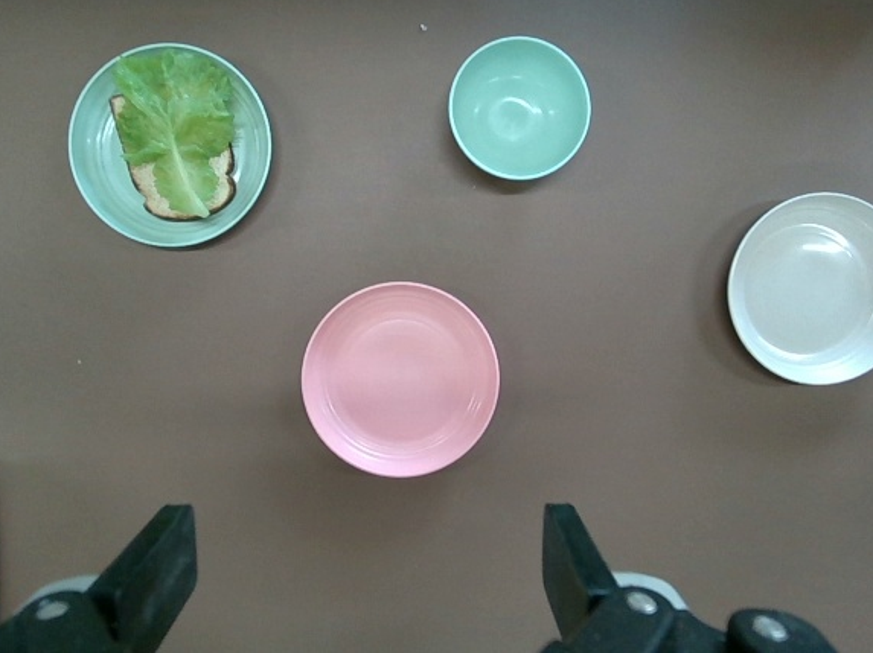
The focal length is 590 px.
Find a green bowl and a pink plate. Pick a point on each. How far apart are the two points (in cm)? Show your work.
Green bowl: at (520, 93), depth ~ 59.6 cm
Pink plate: at (401, 363), depth ~ 61.6 cm
Difference across the image ~ 30.0 cm
Depth difference = 61.6 - 59.6 = 2.0 cm
Total distance = sqrt(difference across the image**2 + depth difference**2) = sqrt(30.0**2 + 2.0**2) = 30.1 cm
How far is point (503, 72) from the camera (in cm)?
58.8
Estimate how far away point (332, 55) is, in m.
0.604
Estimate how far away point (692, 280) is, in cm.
62.0
